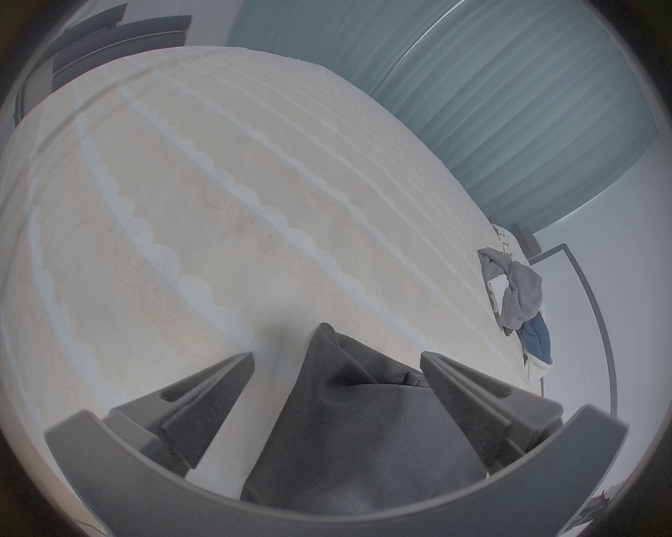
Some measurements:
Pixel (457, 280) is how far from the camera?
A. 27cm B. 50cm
A. 27cm
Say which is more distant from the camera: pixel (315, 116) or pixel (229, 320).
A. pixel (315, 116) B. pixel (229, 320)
A. pixel (315, 116)
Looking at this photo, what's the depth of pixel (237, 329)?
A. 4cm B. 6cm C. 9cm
C. 9cm
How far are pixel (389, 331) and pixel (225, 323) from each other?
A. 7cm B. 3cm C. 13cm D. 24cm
C. 13cm
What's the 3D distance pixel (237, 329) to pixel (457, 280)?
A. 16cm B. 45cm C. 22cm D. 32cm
D. 32cm
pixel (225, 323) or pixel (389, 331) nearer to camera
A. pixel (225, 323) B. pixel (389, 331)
A. pixel (225, 323)
